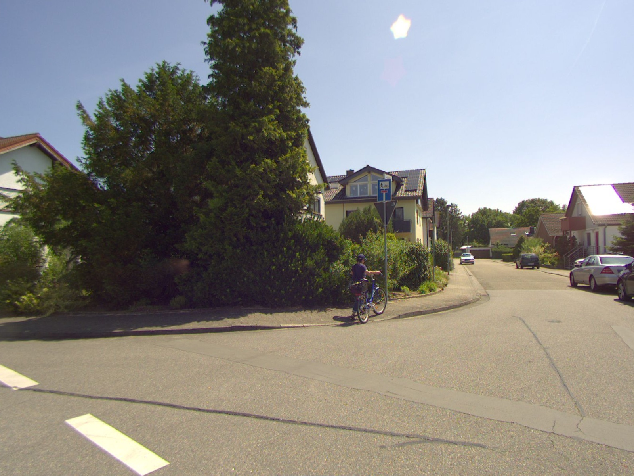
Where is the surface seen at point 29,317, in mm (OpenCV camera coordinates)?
(-6555, 1746, 8946)

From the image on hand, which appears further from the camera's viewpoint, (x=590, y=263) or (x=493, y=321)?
(x=590, y=263)

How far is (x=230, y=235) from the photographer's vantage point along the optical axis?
9.97 metres

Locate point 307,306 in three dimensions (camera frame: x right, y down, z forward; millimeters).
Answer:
(-255, 1724, 10190)

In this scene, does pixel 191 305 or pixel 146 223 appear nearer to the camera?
pixel 191 305

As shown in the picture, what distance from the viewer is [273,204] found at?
1005cm

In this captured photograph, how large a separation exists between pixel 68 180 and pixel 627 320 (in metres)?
14.3

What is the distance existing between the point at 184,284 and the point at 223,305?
121cm

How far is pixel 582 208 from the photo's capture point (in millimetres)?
35708

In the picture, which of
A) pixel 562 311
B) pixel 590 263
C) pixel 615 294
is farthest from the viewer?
pixel 590 263

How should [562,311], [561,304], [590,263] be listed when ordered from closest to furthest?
[562,311] < [561,304] < [590,263]

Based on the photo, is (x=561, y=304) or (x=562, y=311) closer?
(x=562, y=311)

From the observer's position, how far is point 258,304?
9945 millimetres

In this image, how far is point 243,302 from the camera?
9876 mm

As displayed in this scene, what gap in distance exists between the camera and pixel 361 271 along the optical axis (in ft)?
30.8

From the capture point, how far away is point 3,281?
33.4 ft

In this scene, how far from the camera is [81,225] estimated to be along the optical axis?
13057 millimetres

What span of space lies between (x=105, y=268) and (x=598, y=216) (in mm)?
36247

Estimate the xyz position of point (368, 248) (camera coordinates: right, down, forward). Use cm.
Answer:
(157, 31, 1184)

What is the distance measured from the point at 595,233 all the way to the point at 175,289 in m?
35.3

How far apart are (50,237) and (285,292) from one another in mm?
7423

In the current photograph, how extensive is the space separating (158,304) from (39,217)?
5127 millimetres

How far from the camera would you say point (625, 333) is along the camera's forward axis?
705cm
